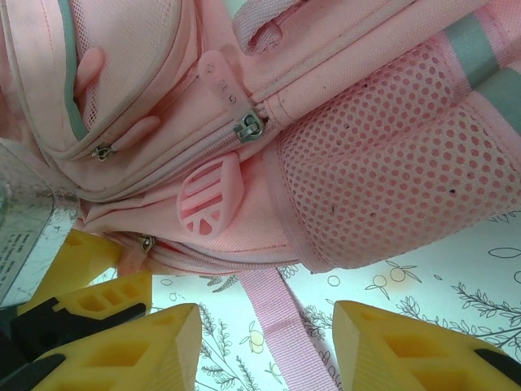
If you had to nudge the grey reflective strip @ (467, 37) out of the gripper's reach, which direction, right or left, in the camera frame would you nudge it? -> right
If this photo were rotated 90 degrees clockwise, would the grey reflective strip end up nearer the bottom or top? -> bottom
